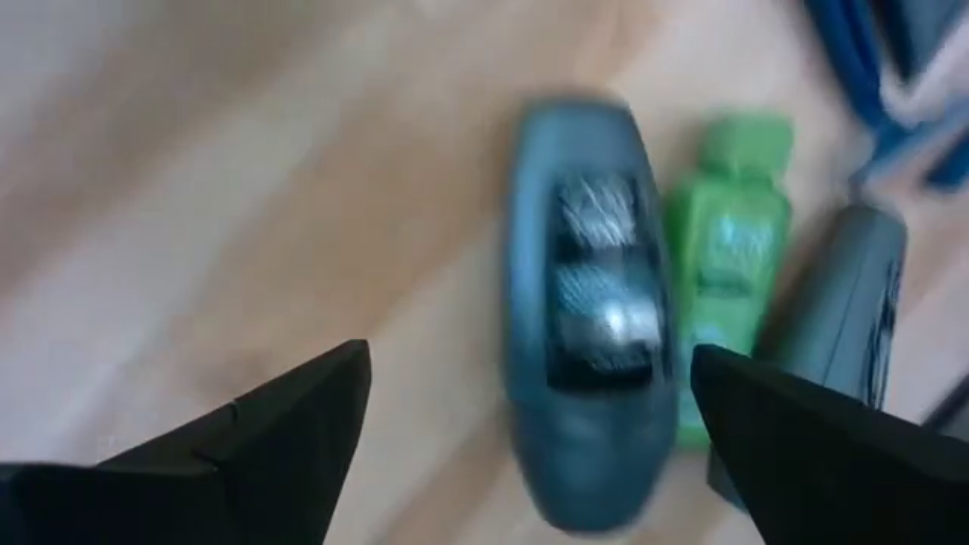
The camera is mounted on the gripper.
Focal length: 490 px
(1) What do the fingertips have to move, sideways, up/down and forward/back, to reach the bottle at [729, 206]? Measure in centimetres.
Solution: Approximately 5.5 cm right, 2.8 cm up and 3.5 cm forward.
